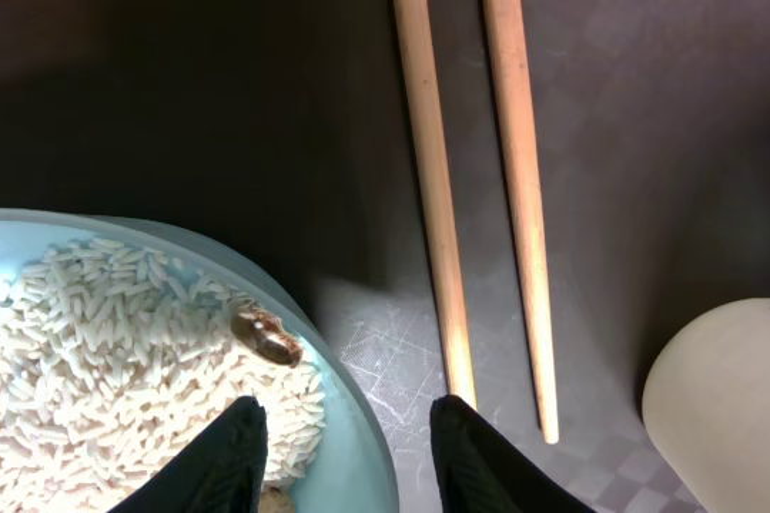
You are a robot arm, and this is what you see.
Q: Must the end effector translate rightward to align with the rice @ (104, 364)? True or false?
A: False.
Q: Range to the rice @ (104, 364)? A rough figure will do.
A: 11 cm.
